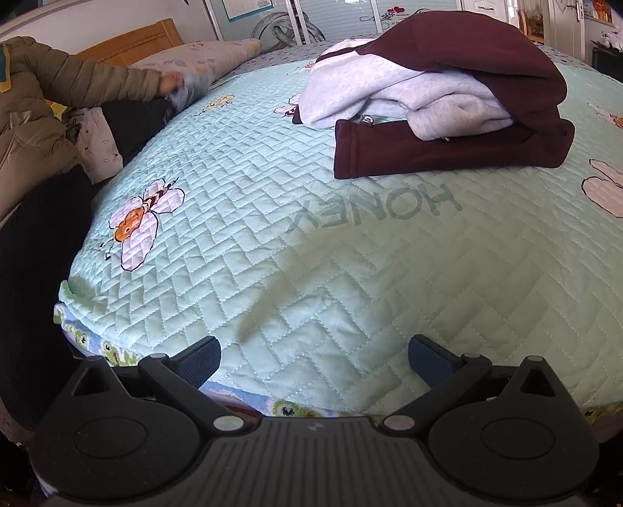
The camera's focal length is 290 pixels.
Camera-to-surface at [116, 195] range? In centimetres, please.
Roughly 42 cm from the viewpoint.
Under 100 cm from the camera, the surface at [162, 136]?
yep
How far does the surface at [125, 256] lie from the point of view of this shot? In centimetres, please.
About 27 cm from the camera.
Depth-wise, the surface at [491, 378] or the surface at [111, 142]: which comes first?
Closer: the surface at [491, 378]
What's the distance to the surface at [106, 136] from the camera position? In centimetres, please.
Close to 50 cm.
